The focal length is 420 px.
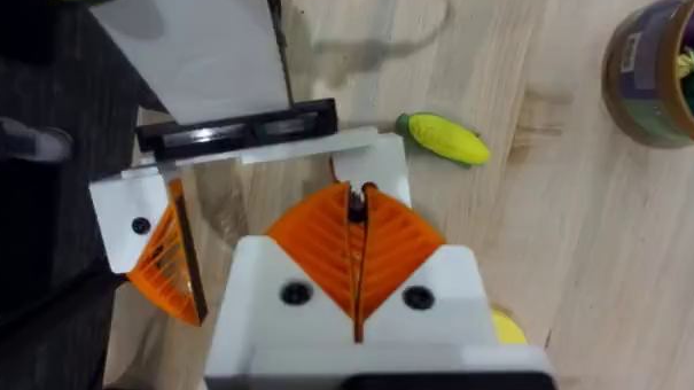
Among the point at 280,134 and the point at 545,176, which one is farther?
the point at 545,176

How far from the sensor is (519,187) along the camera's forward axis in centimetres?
41.8

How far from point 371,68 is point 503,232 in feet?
0.689

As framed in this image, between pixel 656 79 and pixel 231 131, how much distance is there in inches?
13.03

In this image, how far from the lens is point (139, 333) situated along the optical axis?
43.6 centimetres

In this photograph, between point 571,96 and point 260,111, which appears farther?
point 571,96

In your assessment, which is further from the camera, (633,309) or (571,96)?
(633,309)

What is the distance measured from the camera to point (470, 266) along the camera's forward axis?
15.3 centimetres

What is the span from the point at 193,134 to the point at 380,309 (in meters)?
0.137

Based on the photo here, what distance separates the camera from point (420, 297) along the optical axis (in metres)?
0.144

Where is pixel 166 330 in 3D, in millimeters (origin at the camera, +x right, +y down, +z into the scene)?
(-185, 140, 433)

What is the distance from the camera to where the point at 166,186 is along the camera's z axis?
237 millimetres

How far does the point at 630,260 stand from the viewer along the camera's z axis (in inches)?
17.00

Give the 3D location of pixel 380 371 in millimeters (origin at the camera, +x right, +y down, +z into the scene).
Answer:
(8, 43, 102)

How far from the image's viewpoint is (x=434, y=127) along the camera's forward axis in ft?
1.242

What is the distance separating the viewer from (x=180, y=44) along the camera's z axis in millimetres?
158

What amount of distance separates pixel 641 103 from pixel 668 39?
5.6 cm

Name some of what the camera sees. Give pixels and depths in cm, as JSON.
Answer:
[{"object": "toy corn", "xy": [446, 138], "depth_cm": 37.9}, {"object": "bucket", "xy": [662, 72], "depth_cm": 32.4}]
